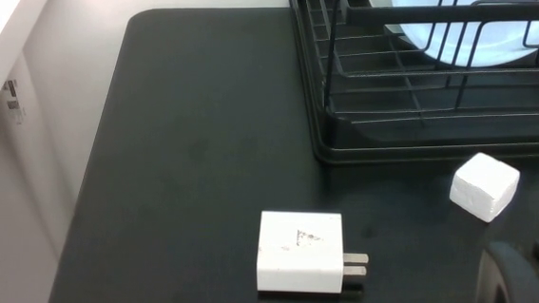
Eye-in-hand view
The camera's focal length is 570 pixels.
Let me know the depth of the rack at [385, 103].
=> 20.2 inches
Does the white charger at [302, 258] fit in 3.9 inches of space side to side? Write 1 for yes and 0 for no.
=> 1
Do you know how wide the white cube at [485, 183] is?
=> 1.8 inches
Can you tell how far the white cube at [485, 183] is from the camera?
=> 16.5 inches
